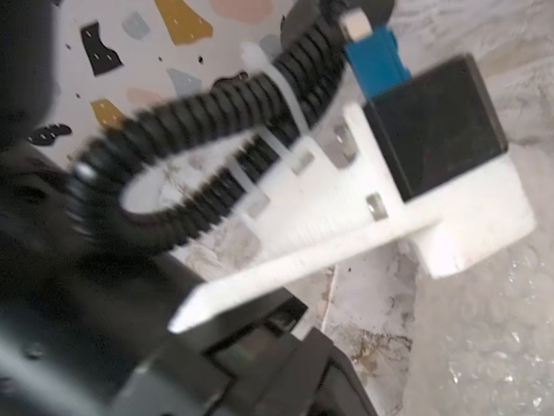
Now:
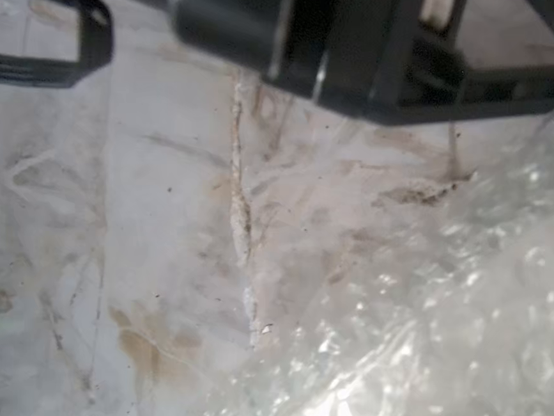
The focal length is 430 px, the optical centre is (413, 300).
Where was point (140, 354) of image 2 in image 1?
out of view
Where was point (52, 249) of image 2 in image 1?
out of view
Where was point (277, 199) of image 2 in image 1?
out of view
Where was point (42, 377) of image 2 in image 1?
out of view
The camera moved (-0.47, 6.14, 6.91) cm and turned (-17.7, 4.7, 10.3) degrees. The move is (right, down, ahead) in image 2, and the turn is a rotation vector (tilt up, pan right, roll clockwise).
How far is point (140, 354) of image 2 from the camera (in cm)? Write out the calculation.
Match in image 1: out of view, so can't triangulate
Depth by eye ≈ 20.0 cm
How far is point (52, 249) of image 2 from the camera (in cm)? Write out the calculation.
Match in image 1: out of view, so can't triangulate
Depth by eye ≈ 22.6 cm
